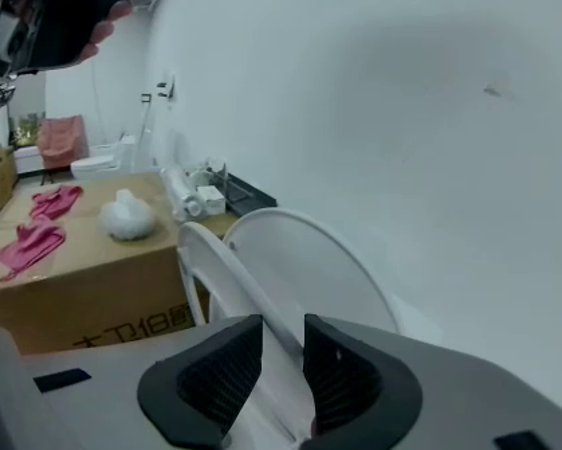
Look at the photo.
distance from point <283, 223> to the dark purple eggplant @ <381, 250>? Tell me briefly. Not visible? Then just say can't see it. can't see it
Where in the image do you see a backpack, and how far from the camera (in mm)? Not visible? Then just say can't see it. can't see it
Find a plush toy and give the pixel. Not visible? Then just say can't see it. can't see it
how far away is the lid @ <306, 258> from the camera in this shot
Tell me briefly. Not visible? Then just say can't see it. The camera is separated from the lid @ <306, 258> by 220 mm.
